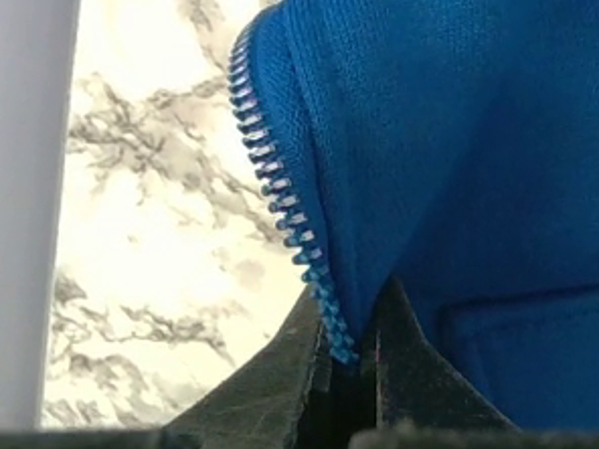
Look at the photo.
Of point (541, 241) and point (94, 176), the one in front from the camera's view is point (541, 241).
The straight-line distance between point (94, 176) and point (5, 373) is 18.7 centimeters.
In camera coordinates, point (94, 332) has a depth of 60.2 centimeters.
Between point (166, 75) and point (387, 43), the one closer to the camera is point (387, 43).
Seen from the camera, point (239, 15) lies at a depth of 50.7 centimeters.
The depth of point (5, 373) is 66.7 centimeters.
